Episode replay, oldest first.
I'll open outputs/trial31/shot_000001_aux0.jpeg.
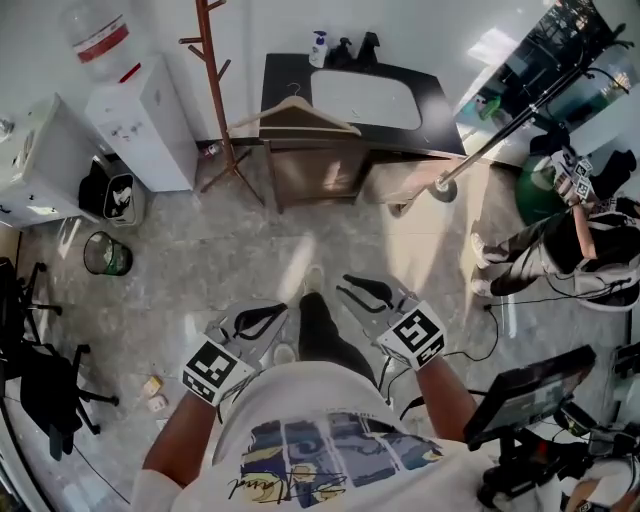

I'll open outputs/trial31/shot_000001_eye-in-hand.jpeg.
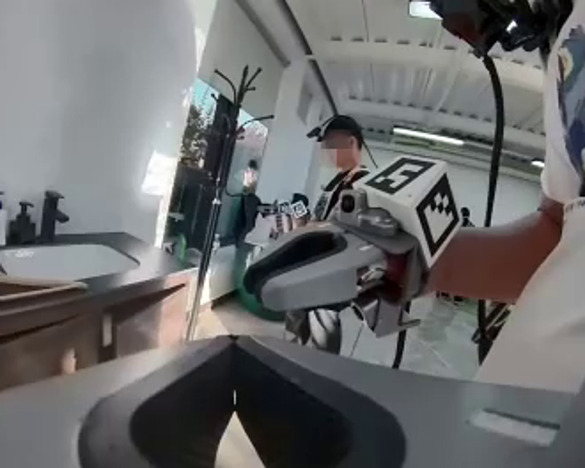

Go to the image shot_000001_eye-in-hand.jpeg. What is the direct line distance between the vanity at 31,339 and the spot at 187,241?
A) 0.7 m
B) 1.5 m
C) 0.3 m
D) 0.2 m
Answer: B) 1.5 m
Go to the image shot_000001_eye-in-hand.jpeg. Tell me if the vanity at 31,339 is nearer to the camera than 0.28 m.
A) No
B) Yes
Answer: A) No
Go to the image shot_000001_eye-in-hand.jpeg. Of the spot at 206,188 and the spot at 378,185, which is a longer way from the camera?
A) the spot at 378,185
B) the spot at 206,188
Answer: B) the spot at 206,188
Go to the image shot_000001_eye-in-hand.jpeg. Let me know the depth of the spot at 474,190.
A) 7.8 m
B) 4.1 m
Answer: B) 4.1 m
